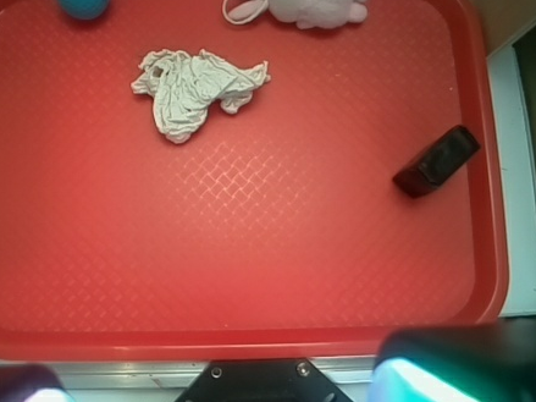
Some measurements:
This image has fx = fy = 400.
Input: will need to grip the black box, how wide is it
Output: 0.9in
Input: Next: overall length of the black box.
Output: 2.3in
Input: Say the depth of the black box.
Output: 10.1in
